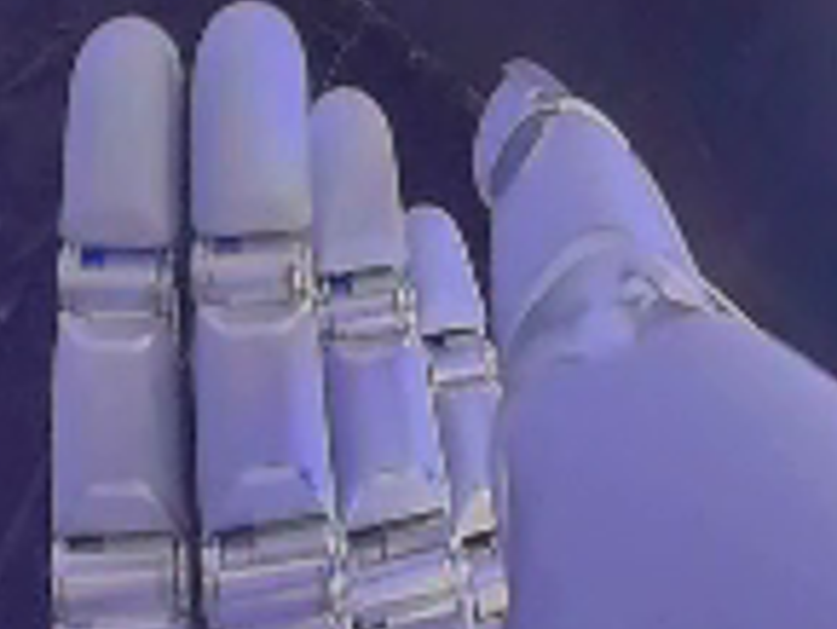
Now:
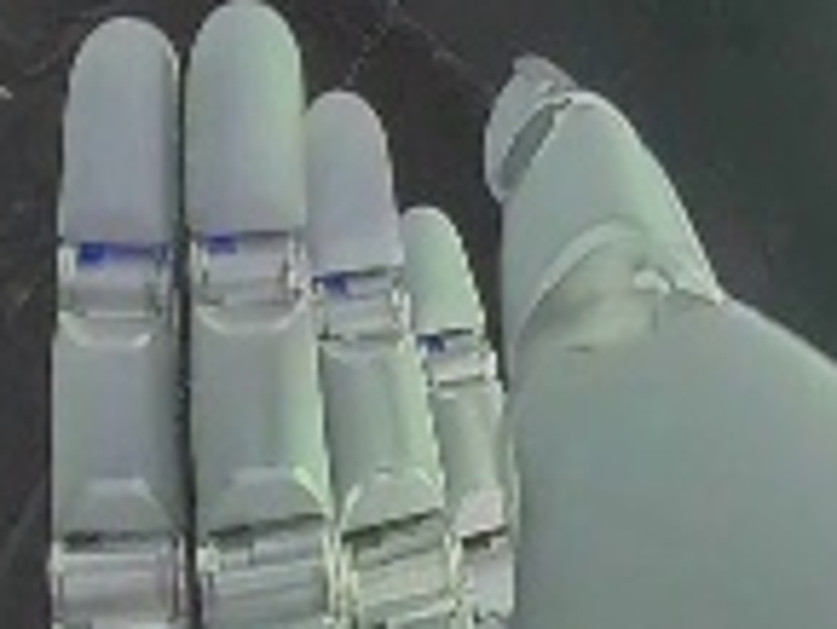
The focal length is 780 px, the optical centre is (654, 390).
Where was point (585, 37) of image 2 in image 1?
[566, 38]
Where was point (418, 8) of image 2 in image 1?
[395, 9]
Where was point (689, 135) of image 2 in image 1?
[669, 127]
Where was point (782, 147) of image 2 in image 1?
[762, 136]
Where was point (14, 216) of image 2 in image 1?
out of view
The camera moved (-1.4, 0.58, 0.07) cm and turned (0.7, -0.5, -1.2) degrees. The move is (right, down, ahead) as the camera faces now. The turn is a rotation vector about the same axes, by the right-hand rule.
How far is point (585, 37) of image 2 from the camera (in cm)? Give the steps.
Same point in image 1: (566, 38)
Lens distortion: too large to triangulate
Estimated depth ≈ 102.1 cm
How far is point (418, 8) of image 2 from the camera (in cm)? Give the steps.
Same point in image 1: (395, 9)
Lens distortion: too large to triangulate
Estimated depth ≈ 95.9 cm
